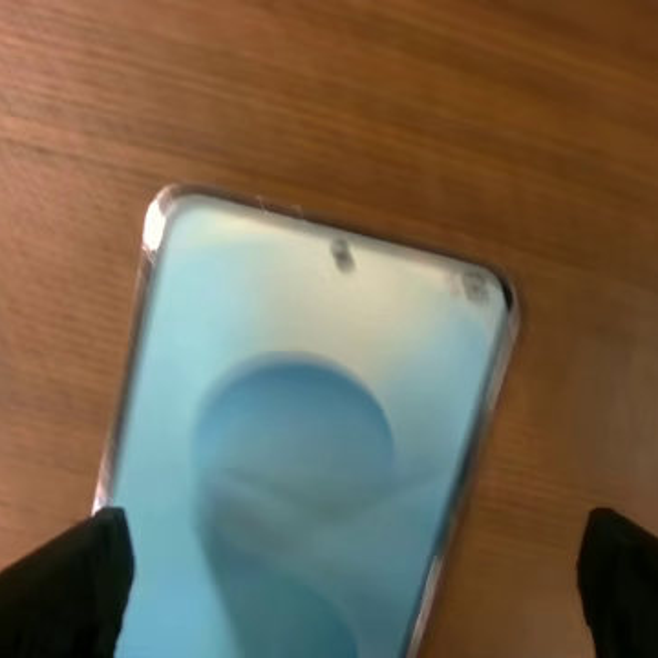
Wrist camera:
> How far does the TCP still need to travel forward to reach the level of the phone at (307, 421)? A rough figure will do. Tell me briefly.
Something like 3 centimeters.
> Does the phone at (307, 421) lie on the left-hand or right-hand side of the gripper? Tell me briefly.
The answer is left.
